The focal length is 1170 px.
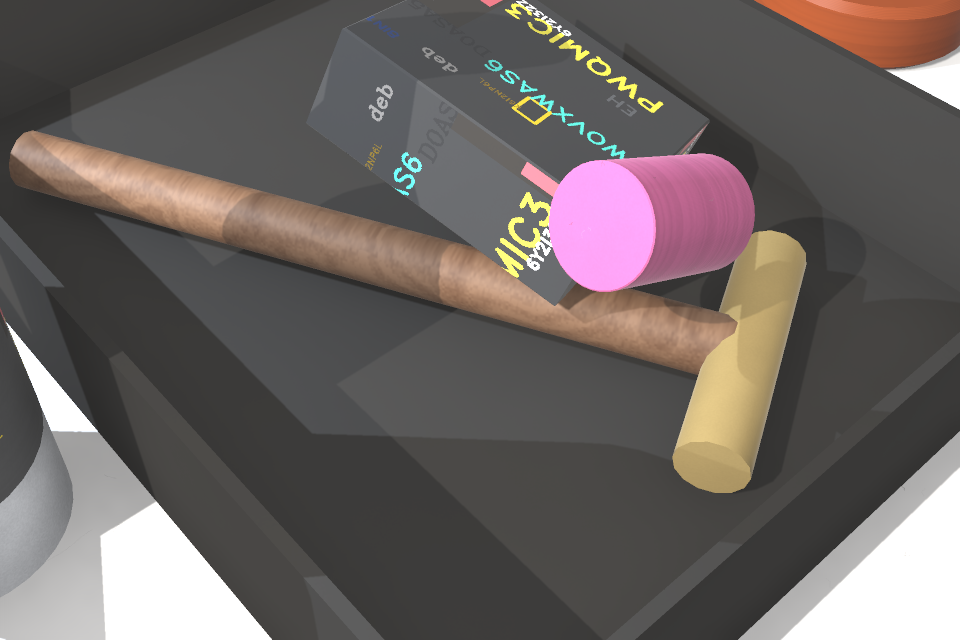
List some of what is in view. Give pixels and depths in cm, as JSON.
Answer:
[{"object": "box", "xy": [491, 118], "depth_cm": 41.4}, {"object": "hammer", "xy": [479, 286], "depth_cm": 44.4}]

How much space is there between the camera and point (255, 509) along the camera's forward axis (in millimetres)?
314

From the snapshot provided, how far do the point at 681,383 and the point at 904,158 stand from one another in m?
0.129

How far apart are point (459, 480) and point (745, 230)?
12.9 cm

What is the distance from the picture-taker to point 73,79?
0.558 m

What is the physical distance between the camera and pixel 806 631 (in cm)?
37.4

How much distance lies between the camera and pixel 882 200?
0.481 metres

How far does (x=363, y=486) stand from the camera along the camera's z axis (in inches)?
16.00

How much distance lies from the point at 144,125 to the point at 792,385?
12.27 inches

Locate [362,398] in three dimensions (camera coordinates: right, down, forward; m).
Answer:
(-0.043, 0.029, 0.433)

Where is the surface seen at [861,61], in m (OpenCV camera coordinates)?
(0.149, -0.101, 0.458)

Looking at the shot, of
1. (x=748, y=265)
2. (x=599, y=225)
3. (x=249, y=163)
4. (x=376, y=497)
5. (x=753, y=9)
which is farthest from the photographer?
(x=249, y=163)

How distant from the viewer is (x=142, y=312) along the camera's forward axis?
0.461 metres

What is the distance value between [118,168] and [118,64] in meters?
0.112

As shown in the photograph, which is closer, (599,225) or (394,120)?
(599,225)

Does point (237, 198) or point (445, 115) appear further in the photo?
point (237, 198)

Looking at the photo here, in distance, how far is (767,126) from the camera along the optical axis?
51.0 centimetres

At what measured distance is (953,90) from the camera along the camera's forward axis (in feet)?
1.877
